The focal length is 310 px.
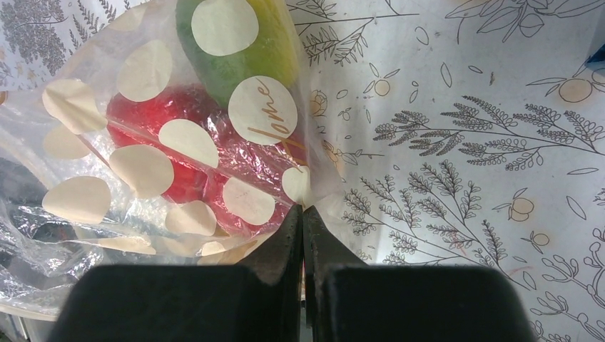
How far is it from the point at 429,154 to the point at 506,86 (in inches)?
1.99

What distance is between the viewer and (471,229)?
17.8cm

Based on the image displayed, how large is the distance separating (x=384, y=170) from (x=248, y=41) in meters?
0.111

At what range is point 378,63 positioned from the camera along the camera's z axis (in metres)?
0.178

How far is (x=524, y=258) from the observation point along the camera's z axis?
16.8 centimetres

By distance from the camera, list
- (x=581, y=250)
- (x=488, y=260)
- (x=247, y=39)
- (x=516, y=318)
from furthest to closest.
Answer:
(x=488, y=260), (x=581, y=250), (x=247, y=39), (x=516, y=318)

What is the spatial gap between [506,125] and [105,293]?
179 millimetres

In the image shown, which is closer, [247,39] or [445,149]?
[247,39]

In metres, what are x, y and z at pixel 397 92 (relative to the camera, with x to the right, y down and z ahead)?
(0.053, -0.048, 0.178)

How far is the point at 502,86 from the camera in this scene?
152 mm

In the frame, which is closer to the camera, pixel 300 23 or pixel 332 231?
pixel 300 23

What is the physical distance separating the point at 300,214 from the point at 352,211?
0.303 ft

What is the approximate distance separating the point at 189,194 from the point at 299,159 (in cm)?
5.6

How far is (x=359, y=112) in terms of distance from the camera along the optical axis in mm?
192

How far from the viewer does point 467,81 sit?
0.522ft

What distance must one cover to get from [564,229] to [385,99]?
0.115 metres

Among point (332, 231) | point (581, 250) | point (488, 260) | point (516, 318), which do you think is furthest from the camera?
point (332, 231)

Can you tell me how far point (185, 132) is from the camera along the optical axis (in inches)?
5.54

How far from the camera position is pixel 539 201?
0.157 meters

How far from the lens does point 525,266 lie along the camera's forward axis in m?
0.169

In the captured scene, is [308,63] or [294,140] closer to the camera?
[294,140]

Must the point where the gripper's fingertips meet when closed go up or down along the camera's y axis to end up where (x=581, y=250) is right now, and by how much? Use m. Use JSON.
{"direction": "down", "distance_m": 0.020}

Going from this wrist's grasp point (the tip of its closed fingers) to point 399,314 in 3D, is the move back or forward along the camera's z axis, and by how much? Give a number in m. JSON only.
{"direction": "back", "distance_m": 0.119}

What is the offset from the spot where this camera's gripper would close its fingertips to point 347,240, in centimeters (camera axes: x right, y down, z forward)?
(3.1, 2.9, 7.3)

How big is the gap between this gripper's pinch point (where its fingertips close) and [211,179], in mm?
47

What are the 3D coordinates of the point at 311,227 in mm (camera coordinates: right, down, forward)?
(2, 19, 110)

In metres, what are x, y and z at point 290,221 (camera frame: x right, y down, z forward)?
(-0.006, 0.018, 0.119)
